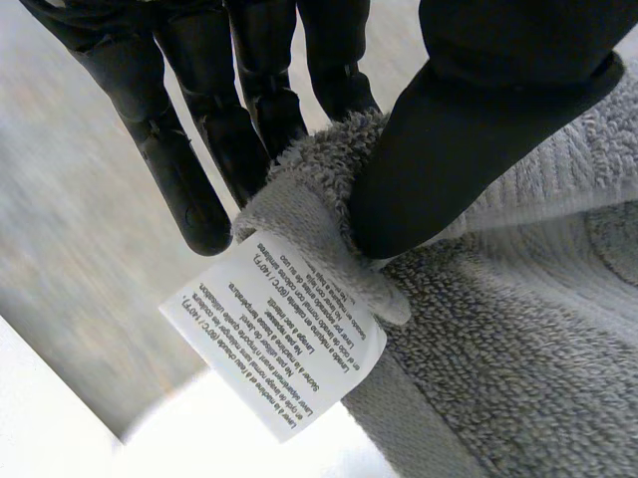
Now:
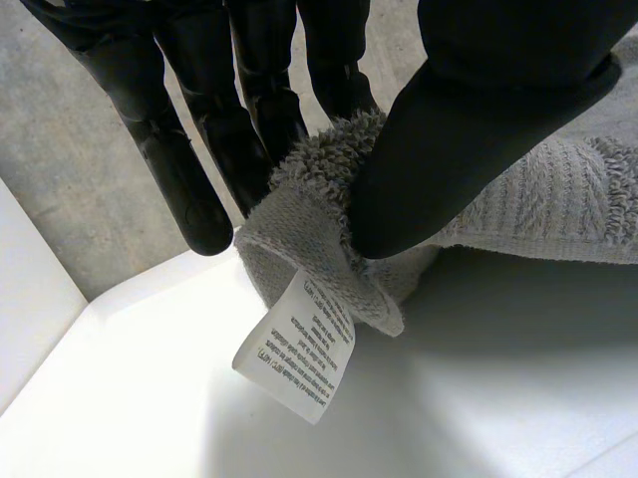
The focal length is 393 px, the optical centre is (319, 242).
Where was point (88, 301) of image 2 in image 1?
[119, 437]
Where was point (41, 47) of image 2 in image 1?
[43, 185]
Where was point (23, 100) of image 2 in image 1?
[29, 242]
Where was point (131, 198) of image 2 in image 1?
[153, 321]
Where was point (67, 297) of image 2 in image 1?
[99, 446]
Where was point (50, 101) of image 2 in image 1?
[57, 237]
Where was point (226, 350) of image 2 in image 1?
out of view
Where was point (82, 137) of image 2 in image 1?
[94, 269]
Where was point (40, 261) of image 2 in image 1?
[66, 414]
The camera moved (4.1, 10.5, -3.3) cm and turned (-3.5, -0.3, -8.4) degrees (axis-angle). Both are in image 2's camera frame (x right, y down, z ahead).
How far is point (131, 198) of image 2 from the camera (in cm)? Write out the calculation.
Match in image 1: (153, 321)
Lens distortion: small
Without the rotation = (153, 321) rotated by (3.5, 0.3, 8.4) degrees = (149, 272)
Disparity in y = 272 - 198 = 74 px
Pixels from centre = 272 - 242 = 30 px
Depth = (focal length * move down - pixels from centre * move ahead) / disparity = (393 * 10.5 - 30 * (-3.3)) / 74 = (4126.5 - (-99)) / 74 = 4225.5 / 74 = 57.1 cm
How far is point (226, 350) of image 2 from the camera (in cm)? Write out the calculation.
Match in image 1: out of view, so can't triangulate
Depth: about 26.2 cm
